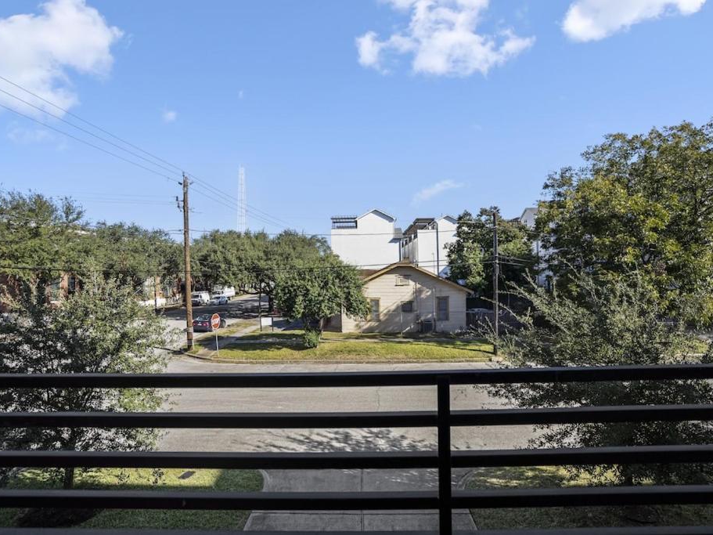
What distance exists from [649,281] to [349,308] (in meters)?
12.4

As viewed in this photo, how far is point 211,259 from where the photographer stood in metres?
34.5

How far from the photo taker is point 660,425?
4.46 metres

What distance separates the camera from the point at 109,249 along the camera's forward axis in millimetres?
34413

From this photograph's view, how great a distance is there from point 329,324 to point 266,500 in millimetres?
27292

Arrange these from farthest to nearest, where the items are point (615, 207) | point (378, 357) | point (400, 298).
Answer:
point (400, 298) → point (378, 357) → point (615, 207)

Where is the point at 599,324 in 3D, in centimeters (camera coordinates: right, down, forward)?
(304, 72, 545)

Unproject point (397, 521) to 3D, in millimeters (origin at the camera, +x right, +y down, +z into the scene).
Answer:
(481, 2951, 5054)

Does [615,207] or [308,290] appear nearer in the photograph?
[615,207]

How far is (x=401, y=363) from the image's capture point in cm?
1792

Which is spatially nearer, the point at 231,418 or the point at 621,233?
the point at 231,418

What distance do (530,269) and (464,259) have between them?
503 cm

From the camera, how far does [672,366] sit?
4.98ft

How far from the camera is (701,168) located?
1526 centimetres

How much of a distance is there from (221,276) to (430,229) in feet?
68.2

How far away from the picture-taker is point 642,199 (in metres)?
14.5

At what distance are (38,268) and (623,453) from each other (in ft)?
91.7

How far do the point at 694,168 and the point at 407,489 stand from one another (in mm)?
15757

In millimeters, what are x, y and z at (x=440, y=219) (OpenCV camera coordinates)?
(8732, -4974, 45419)

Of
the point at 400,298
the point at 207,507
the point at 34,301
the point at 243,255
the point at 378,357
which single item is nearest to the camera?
the point at 207,507

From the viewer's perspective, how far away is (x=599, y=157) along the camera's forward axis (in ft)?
62.2

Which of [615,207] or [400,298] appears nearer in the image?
[615,207]

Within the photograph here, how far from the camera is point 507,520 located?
5154 mm
